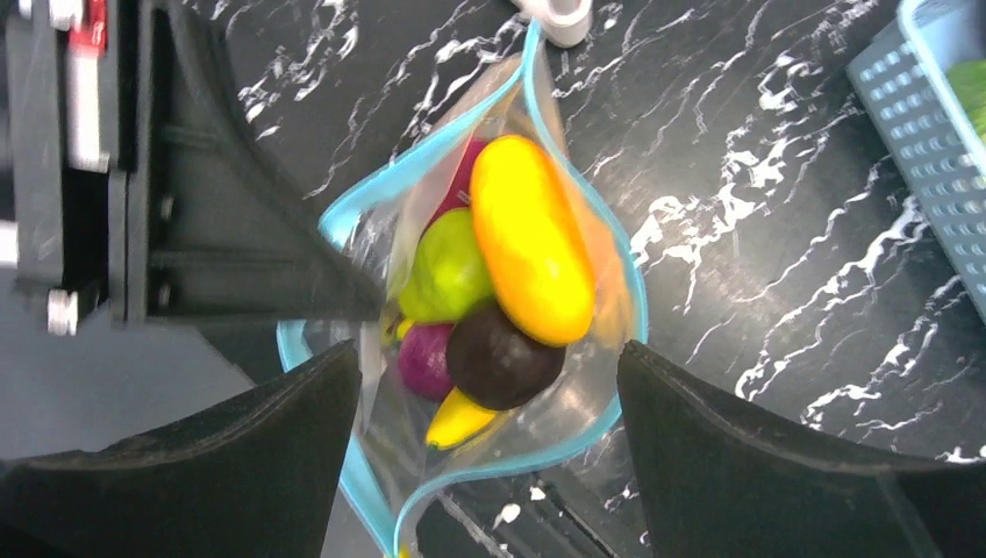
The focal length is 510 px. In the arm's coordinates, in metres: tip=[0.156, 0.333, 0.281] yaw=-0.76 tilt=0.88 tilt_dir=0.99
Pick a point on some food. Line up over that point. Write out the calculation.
Food: at (505, 366)
Where the gripper would land: (527, 321)
Offset right in the image ≈ -0.013 m
Offset up in the image ≈ -0.025 m
Image right, in the arm's axes = (cos(yaw), sin(yaw)) = (cos(-0.76), sin(-0.76)) = (0.725, -0.689)
Image up, in the arm's axes = (-sin(yaw), cos(yaw)) = (0.689, 0.725)
Move = offset right * image right + offset up * image up = -0.013 * (0.725, -0.689) + (-0.025) * (0.689, 0.725) = (-0.027, -0.009) m
Goal = tip + move = (0.156, 0.333) + (-0.027, -0.009) = (0.129, 0.324) m
Length of the move = sqrt((-0.027)^2 + (-0.009)^2) = 0.028 m
Already lined up (within 0.02 m)? 0.028 >= 0.02, so no
